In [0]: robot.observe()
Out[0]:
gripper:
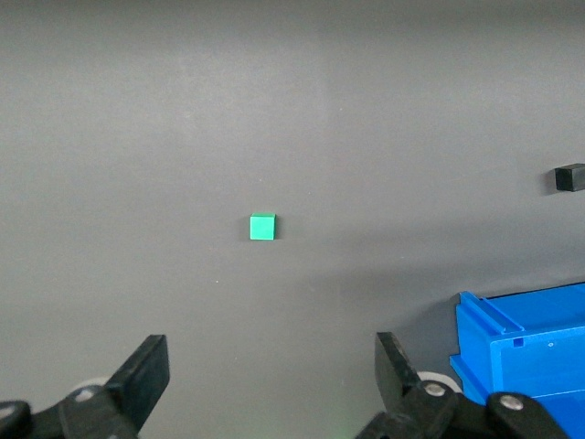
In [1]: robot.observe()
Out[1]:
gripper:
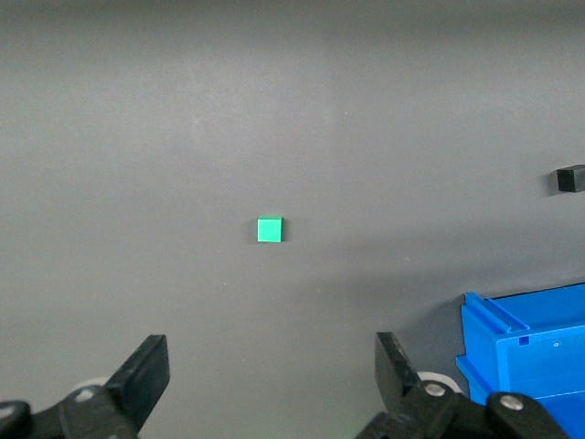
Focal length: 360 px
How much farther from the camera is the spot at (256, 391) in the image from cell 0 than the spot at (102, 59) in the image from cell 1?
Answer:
9.0 cm
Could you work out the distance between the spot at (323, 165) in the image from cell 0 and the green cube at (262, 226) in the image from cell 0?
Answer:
13.4 cm
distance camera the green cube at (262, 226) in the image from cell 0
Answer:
55.2 cm
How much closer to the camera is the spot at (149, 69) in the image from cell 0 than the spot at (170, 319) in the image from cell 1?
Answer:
8.2 cm
